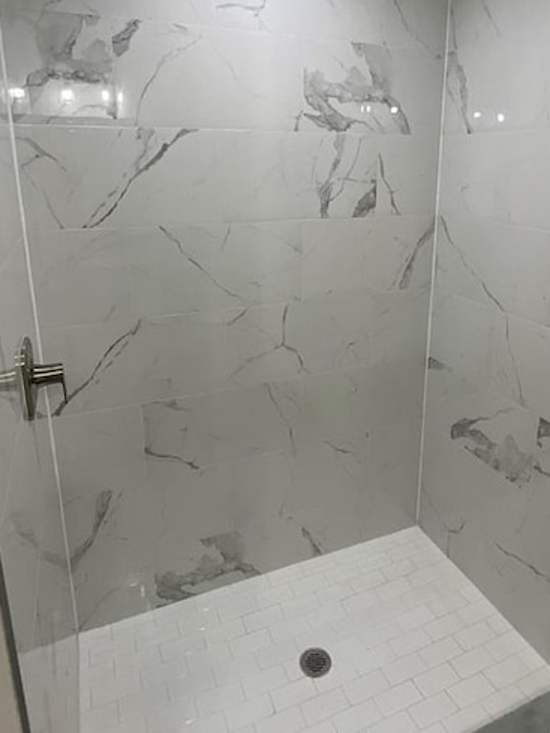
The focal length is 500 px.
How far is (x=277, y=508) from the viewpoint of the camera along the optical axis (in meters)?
1.91

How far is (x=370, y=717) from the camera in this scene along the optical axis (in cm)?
152

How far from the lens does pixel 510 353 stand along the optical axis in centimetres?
150

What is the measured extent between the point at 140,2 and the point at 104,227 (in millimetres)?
595

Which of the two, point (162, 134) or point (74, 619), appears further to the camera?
point (74, 619)

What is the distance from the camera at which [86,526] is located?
1.66m

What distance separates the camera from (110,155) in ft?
4.24

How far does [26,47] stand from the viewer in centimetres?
115

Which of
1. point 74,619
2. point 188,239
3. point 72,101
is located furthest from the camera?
point 74,619

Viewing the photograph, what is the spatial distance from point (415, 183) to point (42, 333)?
4.11 feet

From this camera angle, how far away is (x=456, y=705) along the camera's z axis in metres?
1.53

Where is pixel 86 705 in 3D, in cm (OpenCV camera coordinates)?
(-52, 92, 161)

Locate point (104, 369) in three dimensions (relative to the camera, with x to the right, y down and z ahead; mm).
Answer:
(-490, -9, 1501)

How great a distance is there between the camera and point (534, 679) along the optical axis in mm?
1580

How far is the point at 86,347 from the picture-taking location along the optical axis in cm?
146

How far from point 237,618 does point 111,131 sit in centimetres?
159

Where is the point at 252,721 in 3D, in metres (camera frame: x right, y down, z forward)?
(-0.05, 0.93, 1.53)

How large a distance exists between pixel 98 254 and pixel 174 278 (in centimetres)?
22

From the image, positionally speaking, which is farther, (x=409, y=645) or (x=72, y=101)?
(x=409, y=645)

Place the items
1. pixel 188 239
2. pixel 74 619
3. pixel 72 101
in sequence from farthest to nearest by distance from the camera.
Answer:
1. pixel 74 619
2. pixel 188 239
3. pixel 72 101

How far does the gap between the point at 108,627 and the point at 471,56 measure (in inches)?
86.1

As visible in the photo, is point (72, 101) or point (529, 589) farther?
point (529, 589)

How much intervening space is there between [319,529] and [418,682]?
1.87 feet
